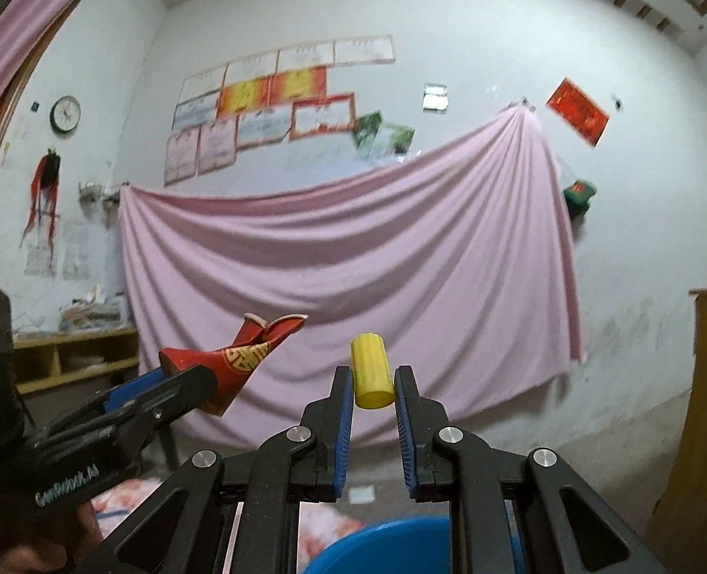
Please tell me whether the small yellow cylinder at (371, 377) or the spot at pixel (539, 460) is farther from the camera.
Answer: the small yellow cylinder at (371, 377)
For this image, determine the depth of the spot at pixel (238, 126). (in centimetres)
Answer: ~119.9 centimetres
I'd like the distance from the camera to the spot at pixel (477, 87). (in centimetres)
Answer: ~111.2 centimetres
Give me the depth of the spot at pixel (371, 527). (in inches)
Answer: ~12.4 inches
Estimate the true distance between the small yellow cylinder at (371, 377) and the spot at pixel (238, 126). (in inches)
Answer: ~56.3 inches
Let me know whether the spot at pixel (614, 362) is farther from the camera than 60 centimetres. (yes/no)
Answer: yes
